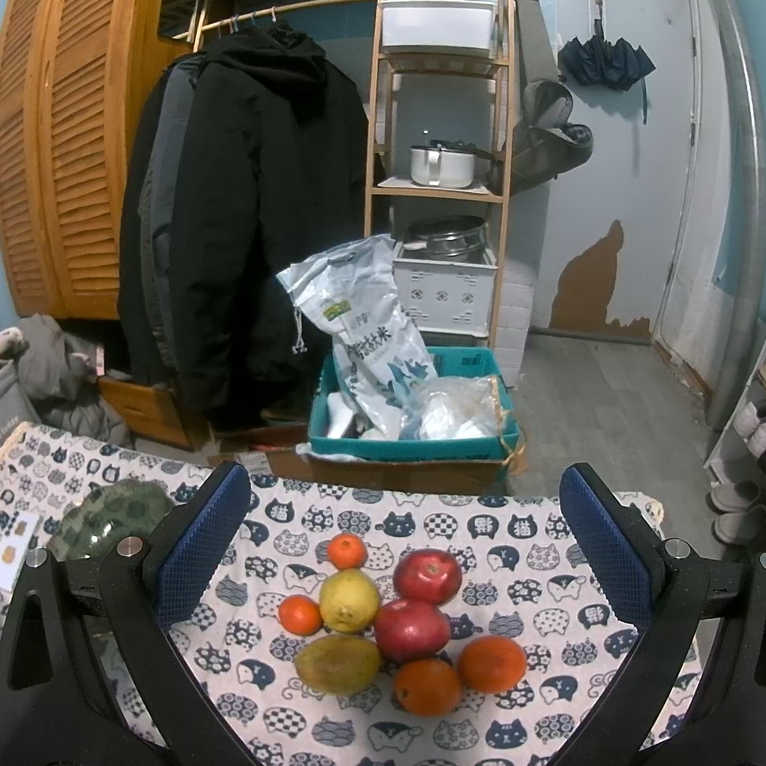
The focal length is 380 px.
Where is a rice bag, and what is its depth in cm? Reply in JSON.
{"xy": [360, 332], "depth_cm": 66.5}
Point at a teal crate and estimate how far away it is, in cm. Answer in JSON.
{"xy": [412, 409], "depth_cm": 66.8}
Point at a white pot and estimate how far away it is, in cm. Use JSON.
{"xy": [441, 165], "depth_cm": 73.6}
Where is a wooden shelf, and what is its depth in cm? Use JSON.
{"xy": [440, 64], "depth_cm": 70.4}
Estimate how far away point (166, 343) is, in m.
0.69
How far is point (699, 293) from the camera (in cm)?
133.9
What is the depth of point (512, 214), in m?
1.02
